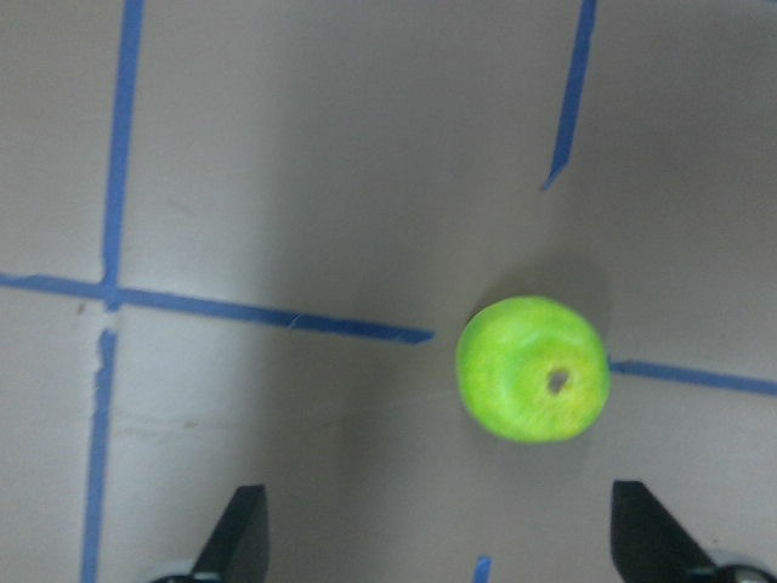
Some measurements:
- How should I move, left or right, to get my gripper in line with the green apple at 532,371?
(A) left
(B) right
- (B) right
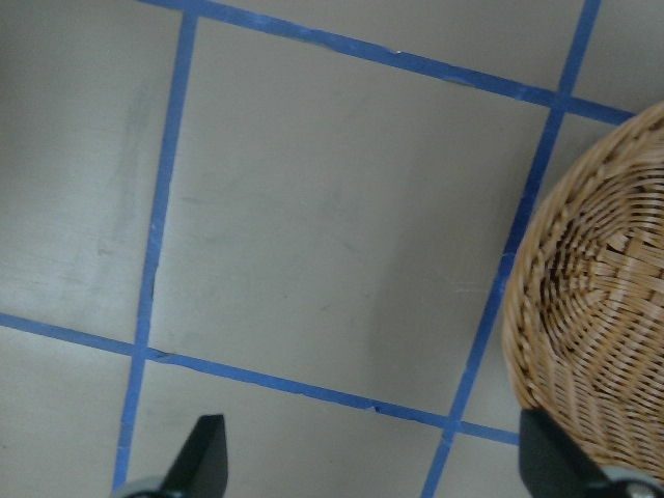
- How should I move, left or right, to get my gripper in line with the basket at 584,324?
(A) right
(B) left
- (A) right
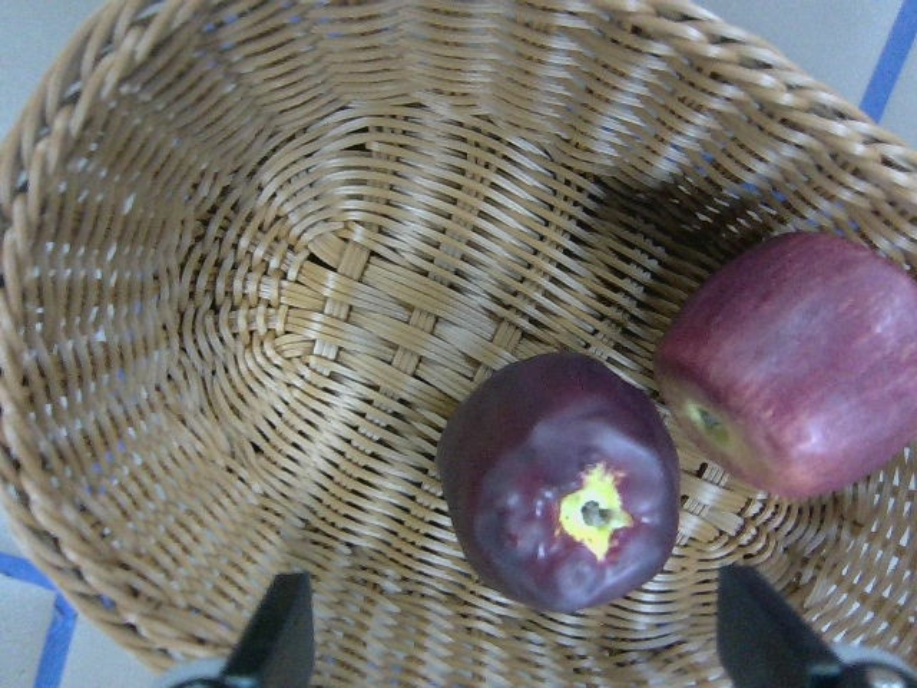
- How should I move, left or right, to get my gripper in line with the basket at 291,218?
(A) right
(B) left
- (B) left
